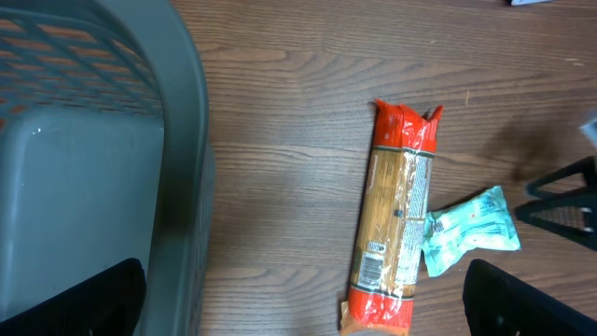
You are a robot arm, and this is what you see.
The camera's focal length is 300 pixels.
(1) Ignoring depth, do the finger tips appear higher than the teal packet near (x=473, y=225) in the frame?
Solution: nope
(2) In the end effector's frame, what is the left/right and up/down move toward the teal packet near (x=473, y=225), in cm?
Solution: 22.4 cm to the right, 16.4 cm down
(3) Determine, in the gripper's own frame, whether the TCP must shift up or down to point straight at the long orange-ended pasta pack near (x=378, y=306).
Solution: down
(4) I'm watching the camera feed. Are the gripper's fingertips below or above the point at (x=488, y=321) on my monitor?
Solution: above
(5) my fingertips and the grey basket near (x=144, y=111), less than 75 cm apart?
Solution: yep
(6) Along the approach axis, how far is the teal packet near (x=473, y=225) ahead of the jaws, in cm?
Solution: about 24.6 cm
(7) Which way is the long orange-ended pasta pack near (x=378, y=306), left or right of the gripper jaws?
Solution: right
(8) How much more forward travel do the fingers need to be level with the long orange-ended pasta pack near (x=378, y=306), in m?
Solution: about 0.193 m
